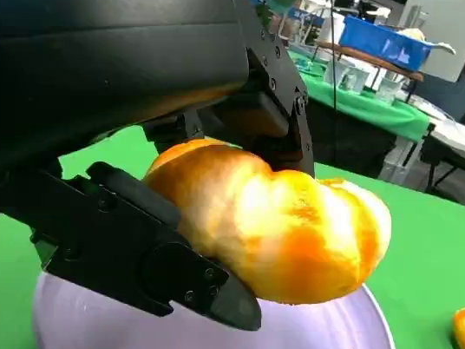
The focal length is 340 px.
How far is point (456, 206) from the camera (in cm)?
57.5
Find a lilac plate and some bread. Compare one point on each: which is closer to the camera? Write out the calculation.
Lilac plate: pixel (97, 341), depth ≈ 16.3 cm
Bread: pixel (252, 215), depth ≈ 11.1 cm
Depths: 11.1 < 16.3
Closer: bread
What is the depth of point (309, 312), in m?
0.230
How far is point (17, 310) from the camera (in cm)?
17.2
